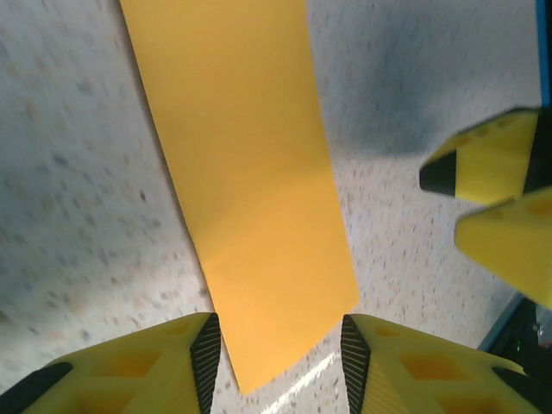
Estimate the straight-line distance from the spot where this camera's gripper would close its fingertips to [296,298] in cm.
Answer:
8.8

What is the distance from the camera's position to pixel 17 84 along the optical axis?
104mm

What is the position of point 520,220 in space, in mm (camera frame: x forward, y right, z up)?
(115, 85, -5)

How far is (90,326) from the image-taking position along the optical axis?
0.118 m

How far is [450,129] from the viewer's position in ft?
0.950

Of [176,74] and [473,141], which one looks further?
[473,141]

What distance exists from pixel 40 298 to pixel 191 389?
0.238 ft

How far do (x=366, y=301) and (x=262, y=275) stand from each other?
3.47 inches

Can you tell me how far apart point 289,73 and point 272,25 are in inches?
0.96

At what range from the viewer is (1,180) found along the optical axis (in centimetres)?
10.2

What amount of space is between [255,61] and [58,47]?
82 millimetres

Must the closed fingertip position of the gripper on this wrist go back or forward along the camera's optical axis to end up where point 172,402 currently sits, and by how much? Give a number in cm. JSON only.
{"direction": "back", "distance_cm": 3.5}

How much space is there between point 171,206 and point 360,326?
3.50 inches

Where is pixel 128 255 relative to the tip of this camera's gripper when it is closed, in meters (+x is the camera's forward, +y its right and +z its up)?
(0.033, -0.057, 0.016)

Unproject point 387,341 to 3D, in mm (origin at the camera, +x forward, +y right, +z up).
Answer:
(72, 24, -29)

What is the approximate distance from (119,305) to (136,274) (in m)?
0.012

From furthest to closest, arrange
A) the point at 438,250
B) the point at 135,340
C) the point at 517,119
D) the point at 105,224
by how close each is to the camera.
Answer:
the point at 438,250
the point at 517,119
the point at 105,224
the point at 135,340

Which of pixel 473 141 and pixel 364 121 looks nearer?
pixel 473 141

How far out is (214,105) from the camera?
0.147 meters

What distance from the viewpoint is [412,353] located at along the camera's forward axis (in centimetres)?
6.9

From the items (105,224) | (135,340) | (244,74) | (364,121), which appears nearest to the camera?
(135,340)

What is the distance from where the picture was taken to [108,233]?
12.1 centimetres

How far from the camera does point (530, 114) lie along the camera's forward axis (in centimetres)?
17.4

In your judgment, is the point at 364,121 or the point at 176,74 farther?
the point at 364,121

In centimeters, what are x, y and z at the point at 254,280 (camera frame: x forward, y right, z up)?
(16.2, -1.1, -3.6)

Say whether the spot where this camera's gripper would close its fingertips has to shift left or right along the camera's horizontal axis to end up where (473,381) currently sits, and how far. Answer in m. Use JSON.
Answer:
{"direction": "right", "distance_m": 0.033}

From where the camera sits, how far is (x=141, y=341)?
0.072 m
